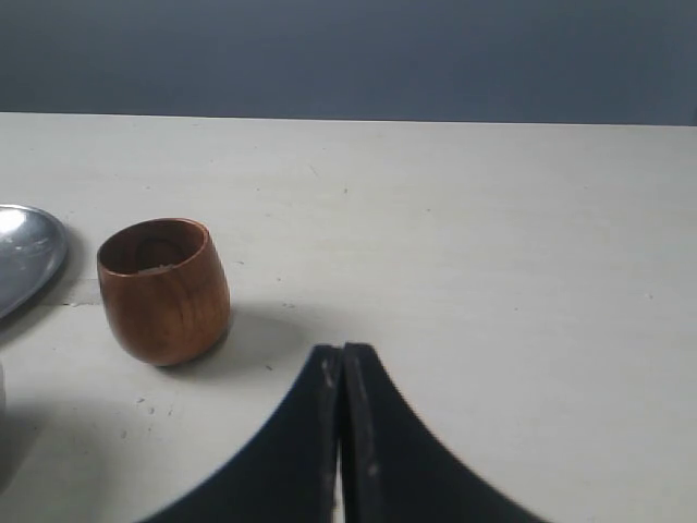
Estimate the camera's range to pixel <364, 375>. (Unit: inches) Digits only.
3.9
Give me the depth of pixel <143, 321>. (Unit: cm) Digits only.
31.2
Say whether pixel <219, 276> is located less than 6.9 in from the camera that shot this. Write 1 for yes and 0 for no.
0
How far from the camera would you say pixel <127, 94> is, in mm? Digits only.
927
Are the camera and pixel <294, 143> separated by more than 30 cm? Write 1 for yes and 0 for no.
1
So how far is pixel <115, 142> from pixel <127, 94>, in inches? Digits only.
12.6
